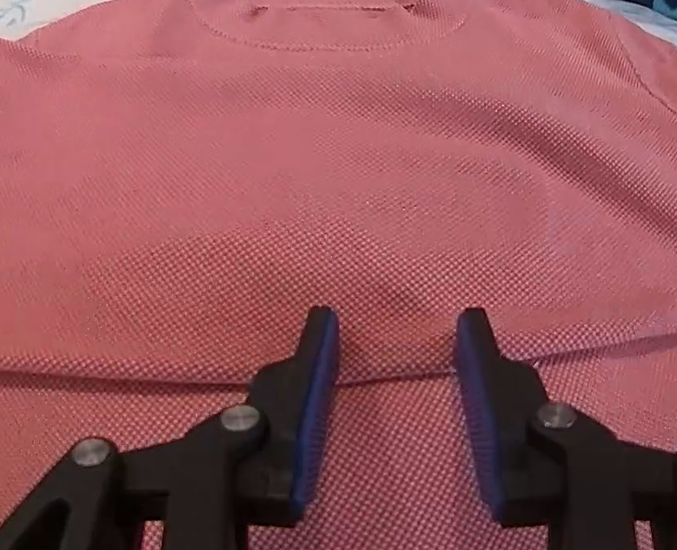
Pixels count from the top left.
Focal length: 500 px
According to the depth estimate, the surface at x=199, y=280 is 13.1 cm from the camera.
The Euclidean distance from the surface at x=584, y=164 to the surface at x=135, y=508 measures 17.6 cm.
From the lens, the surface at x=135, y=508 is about 7.4 cm away.
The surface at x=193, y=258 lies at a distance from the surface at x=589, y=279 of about 11.7 cm.
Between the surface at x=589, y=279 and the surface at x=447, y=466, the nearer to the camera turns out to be the surface at x=447, y=466.
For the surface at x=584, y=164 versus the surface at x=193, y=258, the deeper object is the surface at x=584, y=164.
